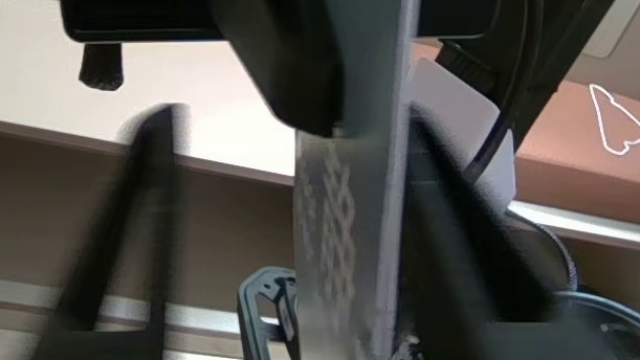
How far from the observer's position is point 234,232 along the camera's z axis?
1.361 meters

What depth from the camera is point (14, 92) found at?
0.920 m

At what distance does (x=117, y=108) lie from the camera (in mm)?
990

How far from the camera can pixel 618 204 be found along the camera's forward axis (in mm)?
1252

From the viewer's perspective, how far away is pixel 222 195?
1429 millimetres

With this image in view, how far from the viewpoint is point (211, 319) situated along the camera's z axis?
1164mm

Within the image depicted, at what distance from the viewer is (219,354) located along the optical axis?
117.4cm

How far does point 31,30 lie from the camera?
1.071 metres

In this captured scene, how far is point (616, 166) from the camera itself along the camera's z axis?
124.3 centimetres
